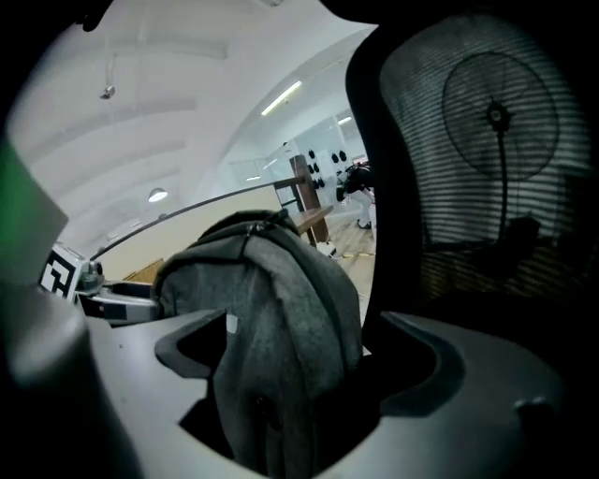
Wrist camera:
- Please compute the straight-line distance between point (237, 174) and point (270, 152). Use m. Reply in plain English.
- Measured point to point, point (237, 174) and point (270, 152) are 1.222 m apart.
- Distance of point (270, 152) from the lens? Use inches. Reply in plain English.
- The z-distance from the camera to point (270, 152) is 152.7 in.
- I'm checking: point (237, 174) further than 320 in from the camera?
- Nope
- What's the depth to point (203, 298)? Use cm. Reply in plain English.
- Point (203, 298) has a depth from the camera of 15.4 cm.
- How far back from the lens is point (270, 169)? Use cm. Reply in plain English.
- Point (270, 169) appears at a camera distance of 425.5 cm.
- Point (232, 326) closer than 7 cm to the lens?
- Nope
